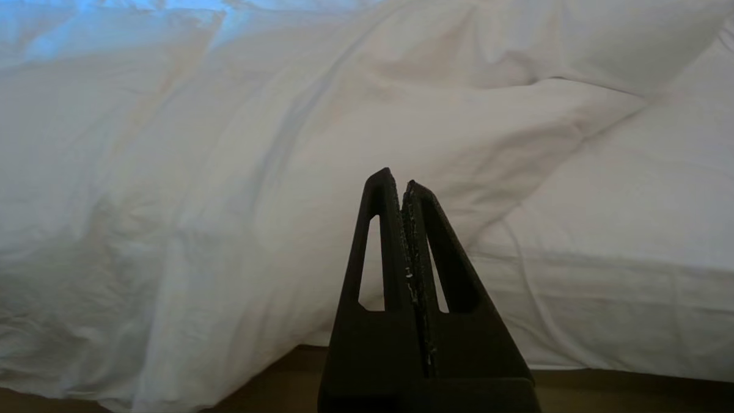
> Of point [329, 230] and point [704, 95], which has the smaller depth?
Point [329, 230]
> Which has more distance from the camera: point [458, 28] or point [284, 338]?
Point [458, 28]
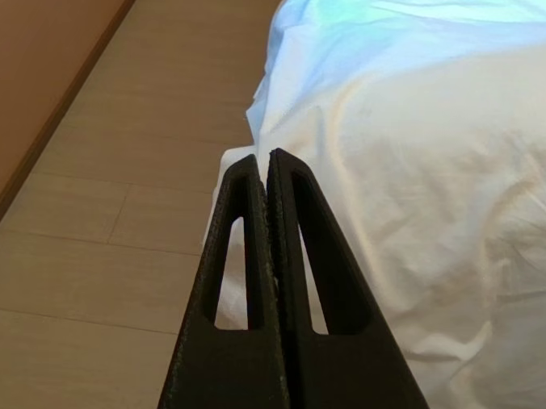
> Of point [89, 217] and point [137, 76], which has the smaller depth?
Point [89, 217]
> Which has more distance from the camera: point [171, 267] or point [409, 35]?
Point [171, 267]
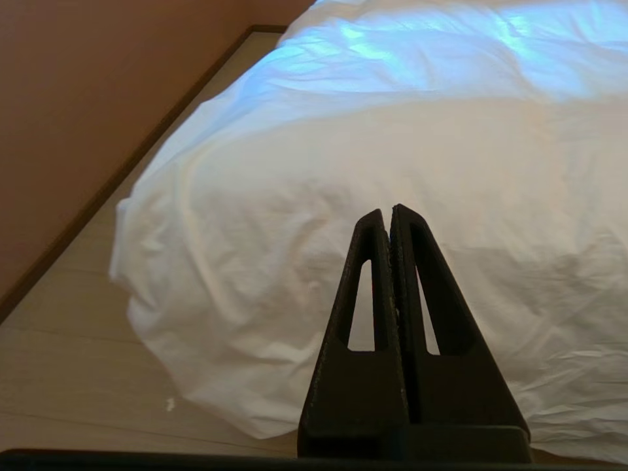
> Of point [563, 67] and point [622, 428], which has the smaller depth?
Point [622, 428]
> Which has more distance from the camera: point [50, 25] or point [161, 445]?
Point [50, 25]
